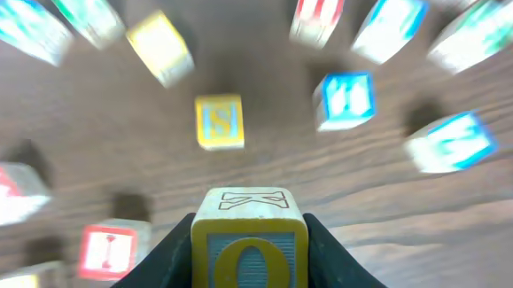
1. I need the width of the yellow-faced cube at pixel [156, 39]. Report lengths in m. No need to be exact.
0.03
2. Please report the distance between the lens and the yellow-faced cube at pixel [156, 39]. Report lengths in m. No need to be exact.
0.20
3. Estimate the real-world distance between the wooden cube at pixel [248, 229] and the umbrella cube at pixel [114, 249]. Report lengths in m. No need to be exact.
0.14
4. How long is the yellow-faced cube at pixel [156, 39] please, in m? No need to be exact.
0.05
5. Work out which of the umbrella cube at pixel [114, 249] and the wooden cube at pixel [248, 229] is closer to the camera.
wooden cube
